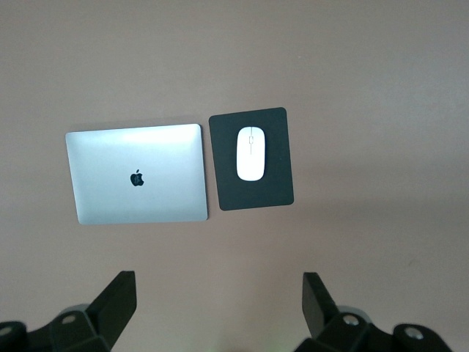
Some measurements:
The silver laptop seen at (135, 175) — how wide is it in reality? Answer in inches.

Maybe 8.2 inches.

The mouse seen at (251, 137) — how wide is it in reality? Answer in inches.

Maybe 2.3 inches.

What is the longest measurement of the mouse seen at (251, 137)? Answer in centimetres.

It measures roughly 11.1 centimetres.

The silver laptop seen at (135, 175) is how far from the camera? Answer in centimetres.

Its depth is about 62.5 centimetres.

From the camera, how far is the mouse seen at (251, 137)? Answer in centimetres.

Depth: 58.5 centimetres.

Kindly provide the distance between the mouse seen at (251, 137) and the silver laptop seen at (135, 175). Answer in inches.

roughly 10.5 inches

